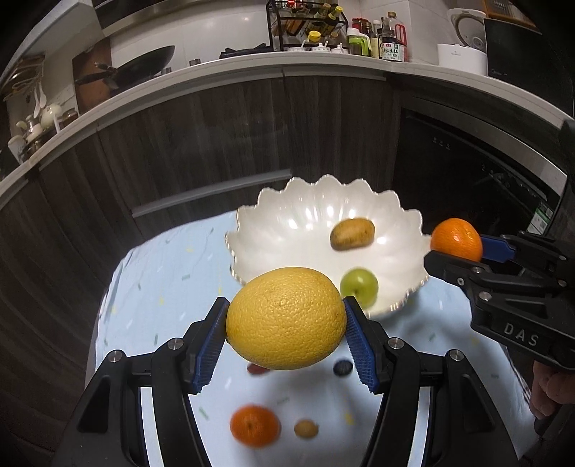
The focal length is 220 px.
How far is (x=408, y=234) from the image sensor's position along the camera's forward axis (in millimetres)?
300

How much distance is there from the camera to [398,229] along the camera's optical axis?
0.32 metres

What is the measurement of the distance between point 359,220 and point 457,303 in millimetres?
202

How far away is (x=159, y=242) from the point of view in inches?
15.62

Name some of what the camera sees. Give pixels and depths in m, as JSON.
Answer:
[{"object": "pale blue cloth", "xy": [151, 302], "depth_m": 0.290}, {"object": "large yellow citrus", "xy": [286, 319], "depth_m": 0.085}]

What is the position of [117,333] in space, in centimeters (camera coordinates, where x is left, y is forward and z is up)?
(25.4, 24.3, -13.4)

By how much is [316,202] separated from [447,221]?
276 millimetres

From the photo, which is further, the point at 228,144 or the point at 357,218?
the point at 228,144

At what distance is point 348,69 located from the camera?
0.50m

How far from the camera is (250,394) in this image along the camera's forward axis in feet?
0.65

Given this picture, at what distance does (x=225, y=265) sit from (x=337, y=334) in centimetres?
27.9

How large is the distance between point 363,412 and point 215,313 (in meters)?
0.20

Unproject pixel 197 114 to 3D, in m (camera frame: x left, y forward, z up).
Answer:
(0.249, 0.511, 0.368)

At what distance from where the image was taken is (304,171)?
724 mm

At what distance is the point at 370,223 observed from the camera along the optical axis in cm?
33.1

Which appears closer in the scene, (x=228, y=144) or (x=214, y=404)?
(x=214, y=404)

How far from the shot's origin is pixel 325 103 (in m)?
0.58

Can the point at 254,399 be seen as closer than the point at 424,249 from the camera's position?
Yes
